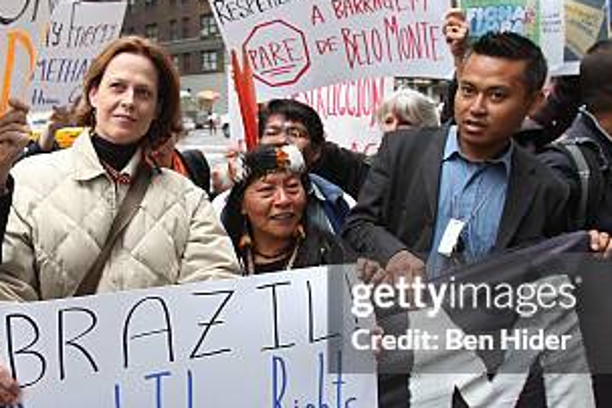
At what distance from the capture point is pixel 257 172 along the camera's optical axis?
247cm

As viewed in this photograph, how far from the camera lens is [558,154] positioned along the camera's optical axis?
2.57m

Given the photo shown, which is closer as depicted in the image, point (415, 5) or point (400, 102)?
point (415, 5)

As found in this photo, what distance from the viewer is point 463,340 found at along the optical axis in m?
1.94

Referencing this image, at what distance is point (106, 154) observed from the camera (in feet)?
6.42

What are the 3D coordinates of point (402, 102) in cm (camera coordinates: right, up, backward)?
(52, 57, -396)

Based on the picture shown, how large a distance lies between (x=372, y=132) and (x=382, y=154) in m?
2.10

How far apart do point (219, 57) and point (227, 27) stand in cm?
4805

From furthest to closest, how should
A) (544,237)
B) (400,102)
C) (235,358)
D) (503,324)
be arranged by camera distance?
1. (400,102)
2. (544,237)
3. (503,324)
4. (235,358)

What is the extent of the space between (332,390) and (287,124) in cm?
183

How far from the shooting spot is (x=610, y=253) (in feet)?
6.65

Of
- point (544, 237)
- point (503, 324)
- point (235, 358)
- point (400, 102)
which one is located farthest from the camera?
point (400, 102)

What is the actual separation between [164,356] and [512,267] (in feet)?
3.18

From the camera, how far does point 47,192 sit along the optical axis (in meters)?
1.86

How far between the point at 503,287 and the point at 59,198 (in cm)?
122

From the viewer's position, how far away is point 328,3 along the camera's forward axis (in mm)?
3296

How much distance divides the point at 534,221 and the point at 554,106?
185 cm

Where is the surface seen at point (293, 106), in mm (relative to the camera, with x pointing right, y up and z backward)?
(-66, 478, -3426)

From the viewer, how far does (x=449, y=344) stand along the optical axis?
6.29 ft

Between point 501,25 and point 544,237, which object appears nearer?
point 544,237

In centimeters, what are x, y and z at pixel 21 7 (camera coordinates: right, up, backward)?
(-62, 43, -144)

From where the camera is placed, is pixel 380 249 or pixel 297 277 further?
pixel 380 249

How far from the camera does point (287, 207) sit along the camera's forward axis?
7.97 feet
